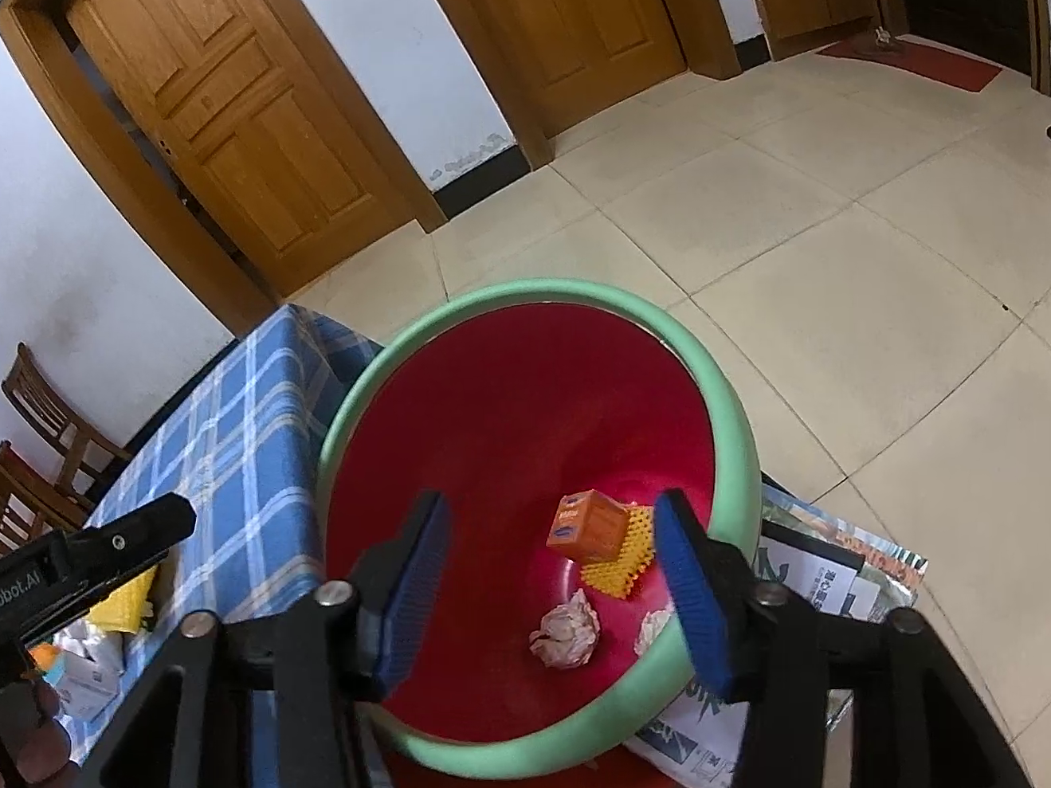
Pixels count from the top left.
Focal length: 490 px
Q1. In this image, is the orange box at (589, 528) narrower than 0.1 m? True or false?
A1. True

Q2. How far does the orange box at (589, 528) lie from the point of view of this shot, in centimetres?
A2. Around 38.8 cm

